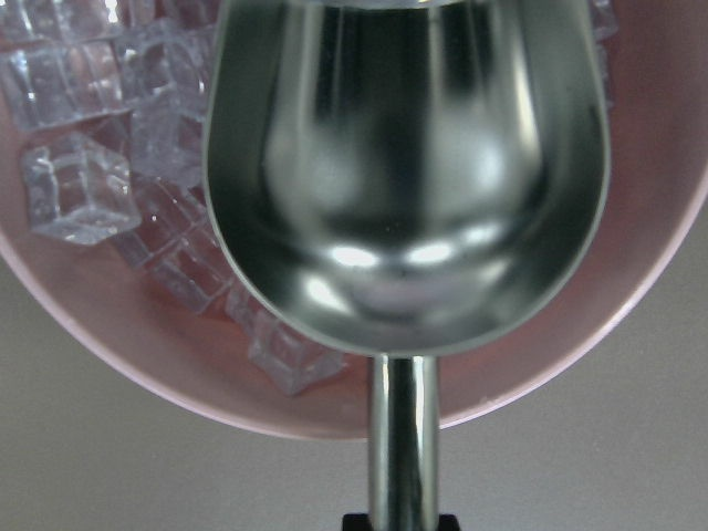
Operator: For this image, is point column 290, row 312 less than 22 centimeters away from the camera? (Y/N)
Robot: Y.
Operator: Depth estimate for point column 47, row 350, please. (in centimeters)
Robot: 22.7 centimeters.
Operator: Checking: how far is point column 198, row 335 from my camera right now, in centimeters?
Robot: 15.9 centimeters.
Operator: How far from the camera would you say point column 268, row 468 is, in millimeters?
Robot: 243 millimeters.
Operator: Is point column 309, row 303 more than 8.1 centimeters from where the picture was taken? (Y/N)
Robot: Y.
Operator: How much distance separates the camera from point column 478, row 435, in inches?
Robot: 9.8 inches.
